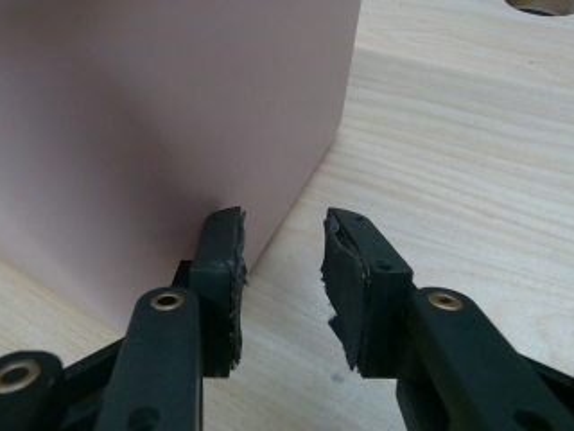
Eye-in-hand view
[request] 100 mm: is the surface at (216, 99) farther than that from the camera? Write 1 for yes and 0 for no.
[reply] 0
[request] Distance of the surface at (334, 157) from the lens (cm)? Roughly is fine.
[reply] approximately 20 cm
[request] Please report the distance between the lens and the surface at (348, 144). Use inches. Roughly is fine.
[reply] approximately 8 in
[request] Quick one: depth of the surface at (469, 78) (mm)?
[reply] approximately 236 mm
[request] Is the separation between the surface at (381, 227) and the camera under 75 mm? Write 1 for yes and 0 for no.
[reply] 0
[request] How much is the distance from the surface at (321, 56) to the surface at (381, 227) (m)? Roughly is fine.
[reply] approximately 0.07 m
